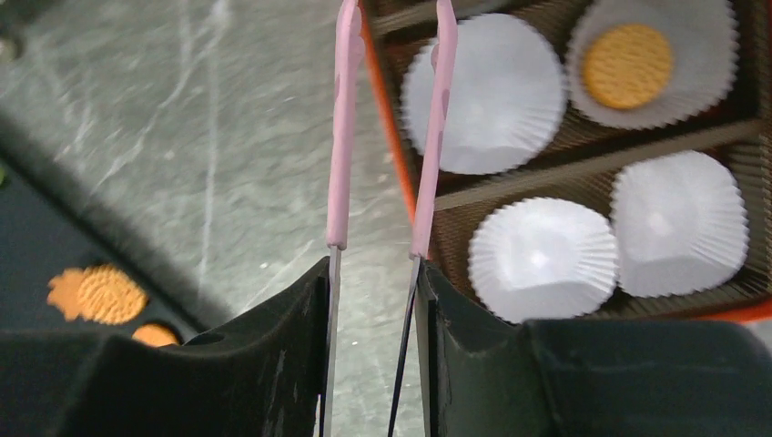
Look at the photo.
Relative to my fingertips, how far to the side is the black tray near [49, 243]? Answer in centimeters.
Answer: Left: 28.0 cm
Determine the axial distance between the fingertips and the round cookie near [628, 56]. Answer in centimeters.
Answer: 13.9 cm
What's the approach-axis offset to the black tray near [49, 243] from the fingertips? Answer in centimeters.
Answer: 10.9 cm
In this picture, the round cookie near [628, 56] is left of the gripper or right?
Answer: Right
